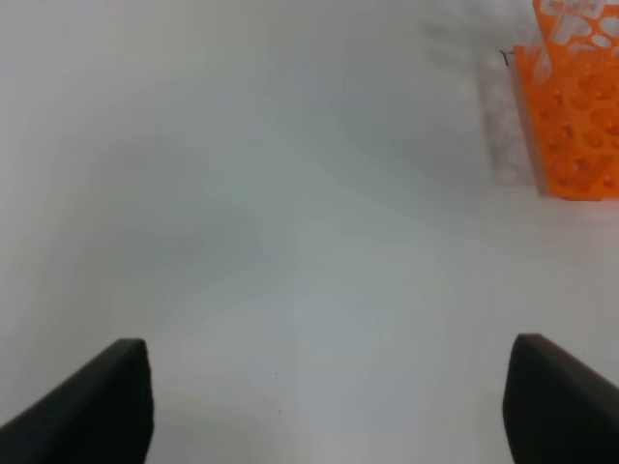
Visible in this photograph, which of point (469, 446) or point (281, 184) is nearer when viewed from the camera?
point (469, 446)

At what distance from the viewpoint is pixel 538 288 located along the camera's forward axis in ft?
1.272

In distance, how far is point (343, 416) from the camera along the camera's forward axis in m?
0.324

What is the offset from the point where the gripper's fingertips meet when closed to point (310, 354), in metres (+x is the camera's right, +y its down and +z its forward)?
(-0.005, 0.040, 0.222)

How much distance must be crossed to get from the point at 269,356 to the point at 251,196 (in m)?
0.125

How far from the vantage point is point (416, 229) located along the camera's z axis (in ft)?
1.350

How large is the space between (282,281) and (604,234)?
0.234 meters

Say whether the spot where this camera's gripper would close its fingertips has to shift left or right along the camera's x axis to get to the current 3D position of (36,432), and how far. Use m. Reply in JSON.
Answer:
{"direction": "left", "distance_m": 0.044}

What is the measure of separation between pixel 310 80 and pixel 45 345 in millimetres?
298

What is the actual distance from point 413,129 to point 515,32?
190 millimetres

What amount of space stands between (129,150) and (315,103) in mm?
155

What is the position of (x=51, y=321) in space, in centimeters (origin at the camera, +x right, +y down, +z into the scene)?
(-15.4, 5.1, 34.7)

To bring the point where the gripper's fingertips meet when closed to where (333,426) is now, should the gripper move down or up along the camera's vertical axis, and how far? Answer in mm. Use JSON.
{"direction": "down", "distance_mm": 74}

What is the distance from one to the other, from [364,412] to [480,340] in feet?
0.287

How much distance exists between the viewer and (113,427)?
0.103 meters

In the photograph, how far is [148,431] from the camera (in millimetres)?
122

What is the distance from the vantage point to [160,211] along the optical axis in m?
0.403

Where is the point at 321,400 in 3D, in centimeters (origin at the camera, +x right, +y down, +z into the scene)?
(0.4, 9.2, 32.9)

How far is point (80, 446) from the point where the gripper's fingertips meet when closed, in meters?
0.051

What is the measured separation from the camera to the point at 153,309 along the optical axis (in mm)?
357

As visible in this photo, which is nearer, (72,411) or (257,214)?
(72,411)

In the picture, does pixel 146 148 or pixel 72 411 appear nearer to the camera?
pixel 72 411

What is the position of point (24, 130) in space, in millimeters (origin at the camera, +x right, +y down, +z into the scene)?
(-215, -77, 439)

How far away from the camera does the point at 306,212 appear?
0.413 metres

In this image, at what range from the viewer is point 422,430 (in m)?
0.322

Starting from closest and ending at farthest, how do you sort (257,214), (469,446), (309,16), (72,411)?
(72,411)
(469,446)
(257,214)
(309,16)

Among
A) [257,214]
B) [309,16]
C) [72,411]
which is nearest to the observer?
[72,411]
